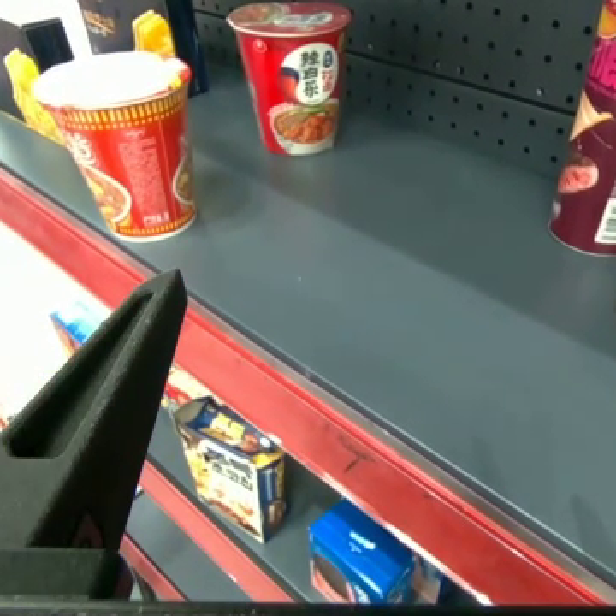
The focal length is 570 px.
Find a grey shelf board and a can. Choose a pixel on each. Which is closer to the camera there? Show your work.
Grey shelf board: at (368, 250), depth ≈ 43.8 cm
Can: at (113, 94), depth ≈ 36.6 cm
Compare the depths: 36.6 < 43.8
Answer: can
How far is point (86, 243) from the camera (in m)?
0.45
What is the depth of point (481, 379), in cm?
34.7
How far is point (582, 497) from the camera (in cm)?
29.0
